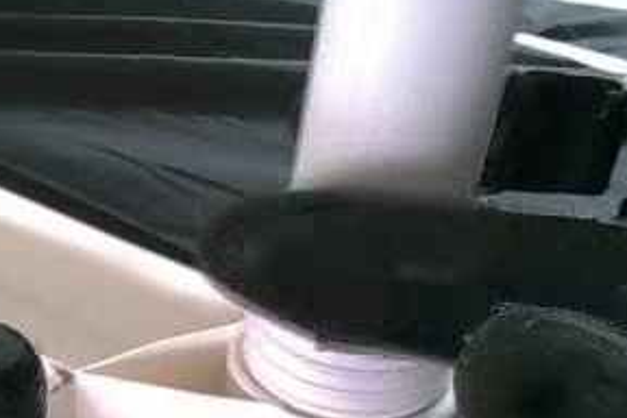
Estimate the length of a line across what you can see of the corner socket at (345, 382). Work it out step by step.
Actual span ≈ 4.5 cm
Endpoints: (228, 351), (432, 405)
Span in pixels = √((432 − 228)² + (405 − 351)²) = 211 px
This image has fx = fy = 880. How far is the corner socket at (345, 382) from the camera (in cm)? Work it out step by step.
Distance from the camera = focal length × actual span / span in pixels = 880 × 4.5 / 211 = 18.8 cm
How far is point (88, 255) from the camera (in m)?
0.23
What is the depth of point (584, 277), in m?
0.14
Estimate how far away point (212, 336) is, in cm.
20.0
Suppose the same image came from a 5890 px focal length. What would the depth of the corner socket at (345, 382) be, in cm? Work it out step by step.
Distance from the camera = focal length × actual span / span in pixels = 5890 × 4.5 / 211 = 125.6 cm
